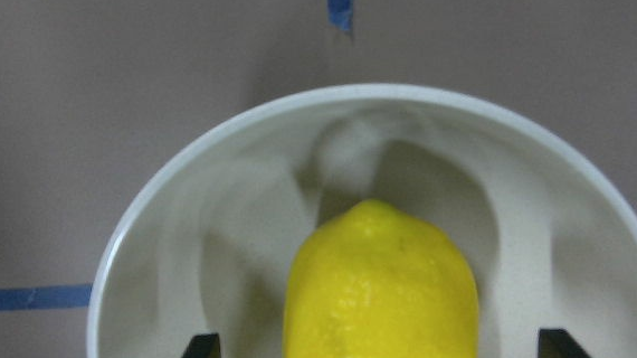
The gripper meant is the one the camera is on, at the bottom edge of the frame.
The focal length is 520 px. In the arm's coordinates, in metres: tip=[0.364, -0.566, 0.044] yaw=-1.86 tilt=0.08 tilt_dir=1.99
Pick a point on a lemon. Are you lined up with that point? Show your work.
Lemon: at (381, 323)
Spot straight below the gripper: (375, 342)
Gap right in the picture: about 0.001 m
Gap up in the picture: about 0.013 m
Picture right, in the arm's axes = (cos(yaw), sin(yaw)) = (cos(-1.86), sin(-1.86)) = (-0.285, -0.958)
Picture up, in the arm's axes = (-sin(yaw), cos(yaw)) = (0.958, -0.285)
Move = gap right * picture right + gap up * picture up = 0.001 * (-0.285, -0.958) + 0.013 * (0.958, -0.285) = (0.012, -0.005) m
Target = tip + move = (0.364, -0.566) + (0.012, -0.005) = (0.376, -0.571) m
Length of the move = sqrt(0.012^2 + (-0.005)^2) = 0.013 m
Lined up (within 0.02 m)? 0.013 < 0.02, so yes
